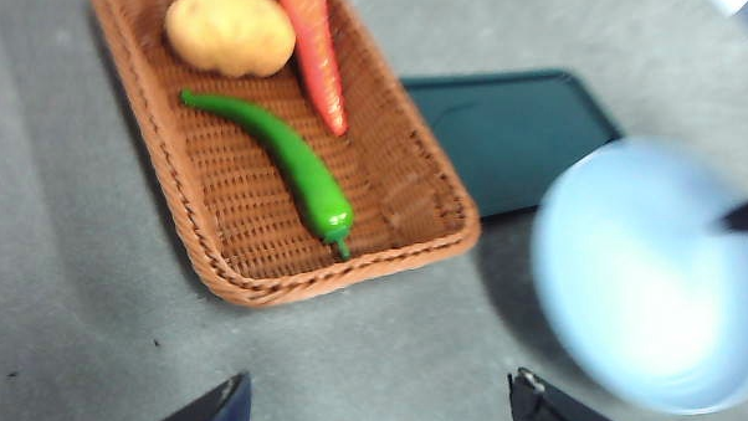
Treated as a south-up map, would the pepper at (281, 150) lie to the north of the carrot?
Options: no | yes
yes
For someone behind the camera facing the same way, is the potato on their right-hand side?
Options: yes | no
no
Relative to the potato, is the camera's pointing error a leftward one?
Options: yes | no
no
